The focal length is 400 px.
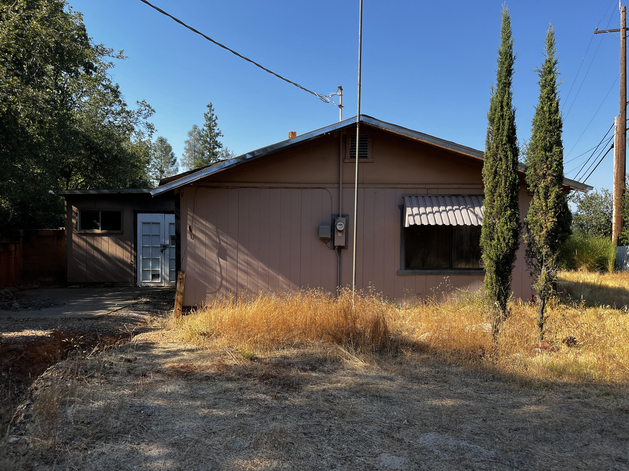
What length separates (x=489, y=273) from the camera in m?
5.49

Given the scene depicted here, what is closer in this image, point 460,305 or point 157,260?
point 460,305

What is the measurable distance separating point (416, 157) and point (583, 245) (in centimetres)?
910

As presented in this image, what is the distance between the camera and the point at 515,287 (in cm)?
716

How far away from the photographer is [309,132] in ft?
22.1

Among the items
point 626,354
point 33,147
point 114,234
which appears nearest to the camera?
point 626,354

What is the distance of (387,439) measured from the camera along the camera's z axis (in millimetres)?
2959

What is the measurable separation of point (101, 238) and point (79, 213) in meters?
0.87

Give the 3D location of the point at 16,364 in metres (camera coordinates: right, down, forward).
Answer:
(-3.32, 1.44, 4.41)

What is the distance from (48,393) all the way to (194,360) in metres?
1.61

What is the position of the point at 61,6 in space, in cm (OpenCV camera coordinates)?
(-660, -600, 1037)

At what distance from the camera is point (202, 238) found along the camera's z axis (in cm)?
721

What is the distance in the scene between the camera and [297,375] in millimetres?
4281

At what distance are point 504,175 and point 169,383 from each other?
15.9 feet

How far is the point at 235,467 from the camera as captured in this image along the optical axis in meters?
2.58

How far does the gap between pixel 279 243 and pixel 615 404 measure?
5.15 meters

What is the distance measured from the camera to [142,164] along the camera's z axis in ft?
61.1

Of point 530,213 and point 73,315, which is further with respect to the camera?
point 73,315

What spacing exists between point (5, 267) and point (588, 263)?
16.9 metres

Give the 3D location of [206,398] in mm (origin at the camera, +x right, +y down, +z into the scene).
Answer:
(-995, 1507, 3666)

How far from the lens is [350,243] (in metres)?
7.24

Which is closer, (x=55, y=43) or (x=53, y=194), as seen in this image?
(x=55, y=43)

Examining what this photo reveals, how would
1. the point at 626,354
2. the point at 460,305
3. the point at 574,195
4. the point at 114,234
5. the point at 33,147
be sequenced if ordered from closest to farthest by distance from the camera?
the point at 626,354, the point at 460,305, the point at 33,147, the point at 114,234, the point at 574,195
